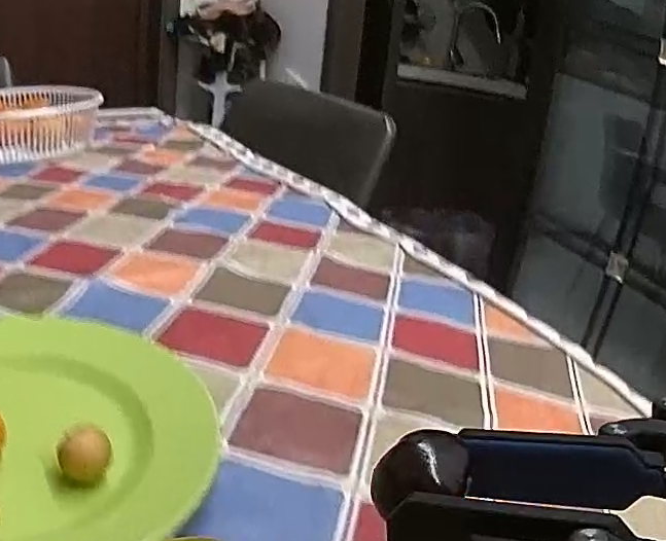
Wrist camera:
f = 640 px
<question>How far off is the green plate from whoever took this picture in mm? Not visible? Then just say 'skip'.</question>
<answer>332 millimeters.</answer>
